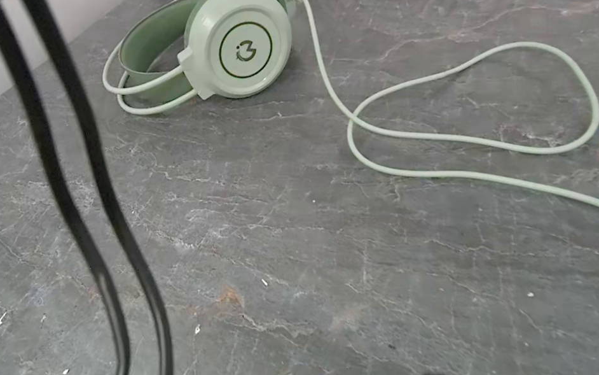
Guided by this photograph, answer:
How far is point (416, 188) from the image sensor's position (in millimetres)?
328

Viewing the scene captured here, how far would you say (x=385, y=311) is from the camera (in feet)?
0.895

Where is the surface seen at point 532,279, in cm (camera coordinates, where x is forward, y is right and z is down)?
(27.6, 12.6, 4.7)

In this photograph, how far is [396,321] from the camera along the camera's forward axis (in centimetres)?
26.9

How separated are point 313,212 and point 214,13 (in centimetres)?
18.5

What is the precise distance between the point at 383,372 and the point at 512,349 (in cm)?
6.6

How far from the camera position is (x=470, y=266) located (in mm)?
286

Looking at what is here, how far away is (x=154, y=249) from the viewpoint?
32.2cm

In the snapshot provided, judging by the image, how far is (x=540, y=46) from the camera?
15.07 inches

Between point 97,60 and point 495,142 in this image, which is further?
point 97,60

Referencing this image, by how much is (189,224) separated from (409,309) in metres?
0.166

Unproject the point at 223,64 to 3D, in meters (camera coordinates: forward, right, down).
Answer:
(0.386, -0.073, -0.108)

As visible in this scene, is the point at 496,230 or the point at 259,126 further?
the point at 259,126

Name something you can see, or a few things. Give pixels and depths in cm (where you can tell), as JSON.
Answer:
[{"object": "black cable", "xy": [103, 174]}, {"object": "mint-green headset", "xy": [240, 49], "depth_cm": 38.5}]

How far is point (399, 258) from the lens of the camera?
11.57 inches

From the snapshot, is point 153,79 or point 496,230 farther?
point 153,79

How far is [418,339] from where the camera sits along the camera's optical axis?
0.858ft

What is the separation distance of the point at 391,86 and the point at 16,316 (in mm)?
361
